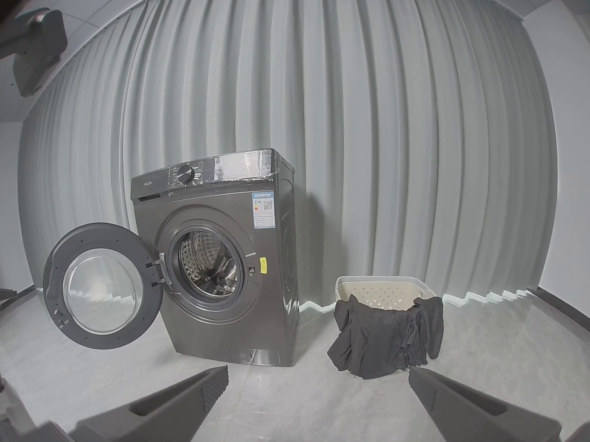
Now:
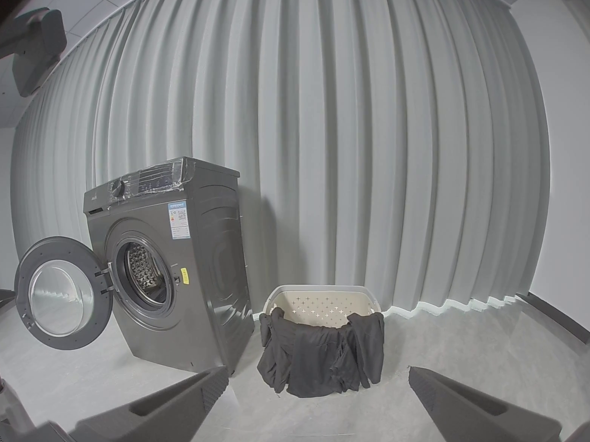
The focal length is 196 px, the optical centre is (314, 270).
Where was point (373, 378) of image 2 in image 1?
[433, 354]
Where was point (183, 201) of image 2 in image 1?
[270, 191]
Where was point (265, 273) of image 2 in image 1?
[308, 267]
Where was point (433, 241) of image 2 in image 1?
[458, 239]
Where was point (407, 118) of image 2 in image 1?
[438, 127]
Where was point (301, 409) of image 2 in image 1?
[366, 390]
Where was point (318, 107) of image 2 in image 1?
[364, 112]
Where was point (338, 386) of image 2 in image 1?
[404, 363]
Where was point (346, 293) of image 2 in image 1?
[398, 283]
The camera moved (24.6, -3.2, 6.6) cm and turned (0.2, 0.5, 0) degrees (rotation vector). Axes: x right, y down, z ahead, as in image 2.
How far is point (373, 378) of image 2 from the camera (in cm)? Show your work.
Match in image 1: (433, 354)
Lens distortion: too large to triangulate
Depth by eye ≈ 55.8 cm
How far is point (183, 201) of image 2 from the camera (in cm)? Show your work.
Match in image 1: (270, 191)
Lens distortion: too large to triangulate
Depth by eye ≈ 48.8 cm
